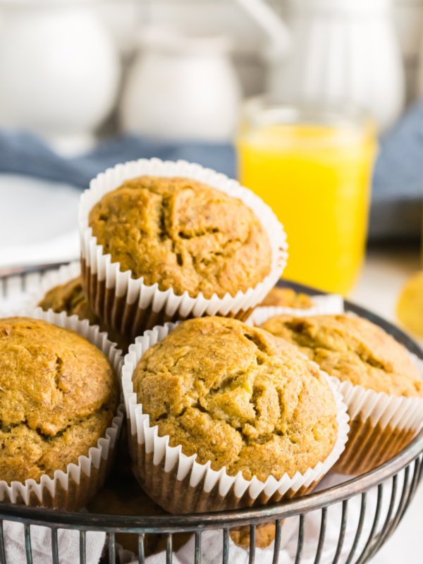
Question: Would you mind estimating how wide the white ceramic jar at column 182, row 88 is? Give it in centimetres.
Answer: Approximately 8.6 centimetres.

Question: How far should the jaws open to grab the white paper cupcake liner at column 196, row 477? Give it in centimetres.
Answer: Approximately 6.1 centimetres.

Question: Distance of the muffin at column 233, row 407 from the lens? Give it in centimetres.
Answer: Approximately 33.7 centimetres.

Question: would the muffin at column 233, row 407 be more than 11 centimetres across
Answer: No.

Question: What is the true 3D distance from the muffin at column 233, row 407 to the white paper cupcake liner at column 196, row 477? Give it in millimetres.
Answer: Approximately 25 millimetres.

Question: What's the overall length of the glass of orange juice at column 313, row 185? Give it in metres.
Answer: Approximately 0.109 metres.

